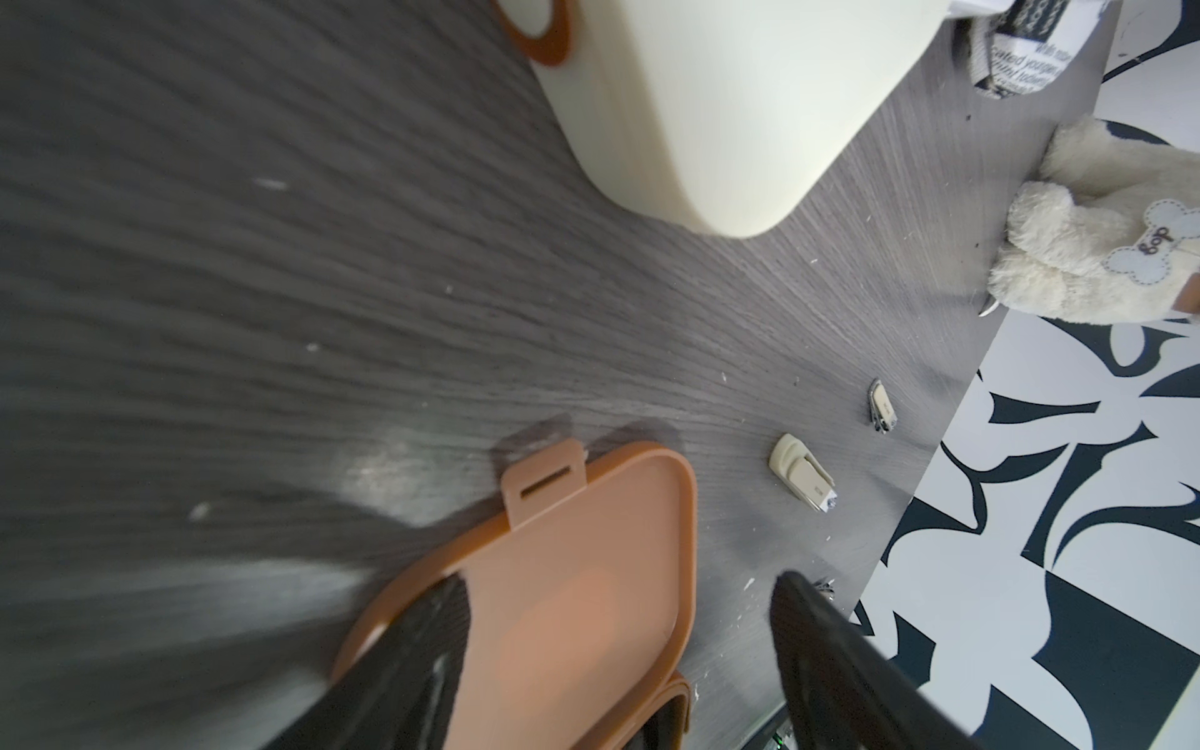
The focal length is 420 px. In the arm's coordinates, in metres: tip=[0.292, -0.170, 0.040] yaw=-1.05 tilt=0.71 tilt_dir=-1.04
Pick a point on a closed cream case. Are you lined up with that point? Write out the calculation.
Closed cream case: at (715, 97)
Spot straight below the gripper: (558, 539)
Offset right in the picture ≈ 0.017 m
Offset up in the picture ≈ 0.093 m
Picture right, in the arm's axes = (cos(yaw), sin(yaw)) = (cos(-1.05), sin(-1.05)) = (0.498, -0.867)
Picture up, in the arm's axes = (-sin(yaw), cos(yaw)) = (0.867, 0.498)
Move = offset right · picture right + offset up · picture up = 0.017 · (0.498, -0.867) + 0.093 · (0.867, 0.498) = (0.089, 0.032) m
Goal = tip + move = (0.292, -0.170) + (0.089, 0.032) = (0.381, -0.138) m
Distance to move = √(0.089² + 0.032²) = 0.095 m
Lined up (within 0.02 m)? 0.095 ≥ 0.02, so no
